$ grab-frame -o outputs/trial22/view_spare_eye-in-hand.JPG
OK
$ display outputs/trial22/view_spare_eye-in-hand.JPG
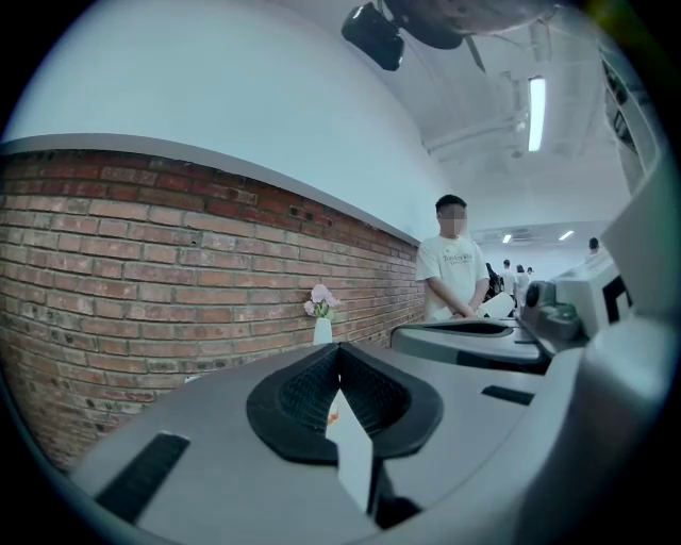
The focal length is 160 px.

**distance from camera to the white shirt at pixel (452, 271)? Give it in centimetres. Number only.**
88.1

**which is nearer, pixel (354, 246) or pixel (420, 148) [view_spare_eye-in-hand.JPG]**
pixel (354, 246)

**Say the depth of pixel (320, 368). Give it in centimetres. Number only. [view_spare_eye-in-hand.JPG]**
8.5

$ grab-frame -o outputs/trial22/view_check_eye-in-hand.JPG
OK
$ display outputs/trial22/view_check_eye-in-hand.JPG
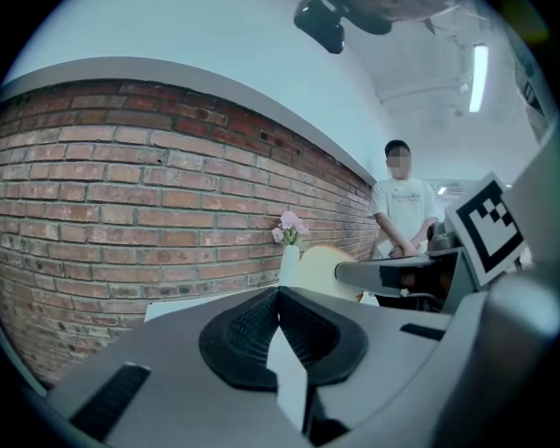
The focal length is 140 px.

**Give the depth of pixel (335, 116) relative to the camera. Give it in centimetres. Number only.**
54.9

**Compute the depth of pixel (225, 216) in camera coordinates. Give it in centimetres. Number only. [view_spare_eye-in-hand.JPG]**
44.5

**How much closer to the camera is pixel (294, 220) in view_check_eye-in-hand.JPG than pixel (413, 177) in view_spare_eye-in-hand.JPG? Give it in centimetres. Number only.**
67.8

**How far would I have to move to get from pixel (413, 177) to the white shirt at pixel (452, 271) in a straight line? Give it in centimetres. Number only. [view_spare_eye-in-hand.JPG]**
85.7

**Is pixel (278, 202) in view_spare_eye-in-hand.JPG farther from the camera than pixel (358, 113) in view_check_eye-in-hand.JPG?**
No

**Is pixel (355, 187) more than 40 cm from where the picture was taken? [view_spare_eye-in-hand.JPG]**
Yes

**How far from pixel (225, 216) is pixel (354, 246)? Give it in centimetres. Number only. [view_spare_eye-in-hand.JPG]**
62.1

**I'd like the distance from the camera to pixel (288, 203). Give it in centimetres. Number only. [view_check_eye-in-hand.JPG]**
59.8

